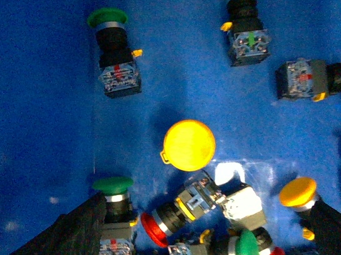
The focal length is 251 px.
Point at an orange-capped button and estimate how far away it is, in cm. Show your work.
Position in the image: (298, 193)
Edge pixels: (283, 204), (314, 180)
Size in pixels = sqrt((314 - 283)^2 + (204 - 180)^2) = 39 px
Actual size ≈ 3.6 cm
Depth = focal length * actual size / size in pixels = 251 * 3.6 / 39 = 23.2 cm
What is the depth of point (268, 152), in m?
0.254
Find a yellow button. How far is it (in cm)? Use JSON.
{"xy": [189, 145], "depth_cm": 18.1}
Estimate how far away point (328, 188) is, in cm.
25.4
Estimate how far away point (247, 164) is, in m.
0.253
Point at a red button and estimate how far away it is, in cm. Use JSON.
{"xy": [172, 218], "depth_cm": 22.1}
